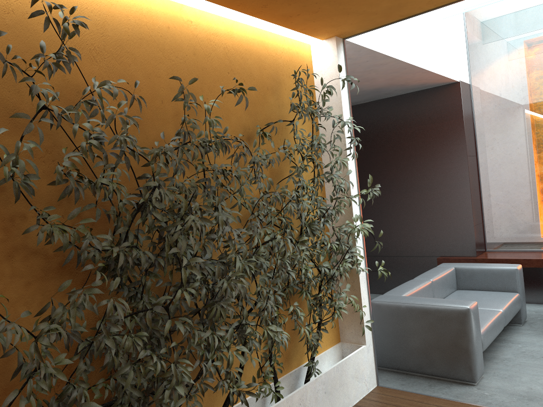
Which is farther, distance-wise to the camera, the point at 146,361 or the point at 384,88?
the point at 384,88

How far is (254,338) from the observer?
3007mm

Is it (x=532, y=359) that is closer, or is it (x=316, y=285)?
(x=316, y=285)

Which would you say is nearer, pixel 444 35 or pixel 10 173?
pixel 10 173

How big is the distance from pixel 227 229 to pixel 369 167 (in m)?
5.22

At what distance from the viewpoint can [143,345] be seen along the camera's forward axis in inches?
92.9

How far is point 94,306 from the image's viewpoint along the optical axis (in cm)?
197

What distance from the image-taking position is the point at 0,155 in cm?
208

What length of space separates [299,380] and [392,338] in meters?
1.13

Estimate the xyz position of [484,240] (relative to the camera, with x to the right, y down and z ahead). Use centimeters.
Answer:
(306, 54, 675)

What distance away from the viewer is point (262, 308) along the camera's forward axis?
278 centimetres

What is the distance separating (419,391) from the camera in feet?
12.8

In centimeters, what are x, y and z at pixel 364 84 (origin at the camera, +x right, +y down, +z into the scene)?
(117, -150, 593)

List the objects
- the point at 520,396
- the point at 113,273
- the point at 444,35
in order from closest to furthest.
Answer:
the point at 113,273 → the point at 520,396 → the point at 444,35

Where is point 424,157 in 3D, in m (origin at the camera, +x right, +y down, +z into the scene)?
(2.20, -0.66, 6.75)

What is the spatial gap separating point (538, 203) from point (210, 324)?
18.3ft

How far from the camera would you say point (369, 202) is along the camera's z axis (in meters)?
7.36

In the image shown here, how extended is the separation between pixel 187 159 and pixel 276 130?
0.91 m

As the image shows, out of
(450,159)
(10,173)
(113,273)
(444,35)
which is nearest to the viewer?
(10,173)

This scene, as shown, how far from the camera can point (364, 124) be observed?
7310mm

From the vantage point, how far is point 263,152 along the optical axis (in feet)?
10.6

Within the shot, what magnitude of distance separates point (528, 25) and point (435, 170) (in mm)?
2227

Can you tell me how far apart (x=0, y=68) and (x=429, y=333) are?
3.67 m
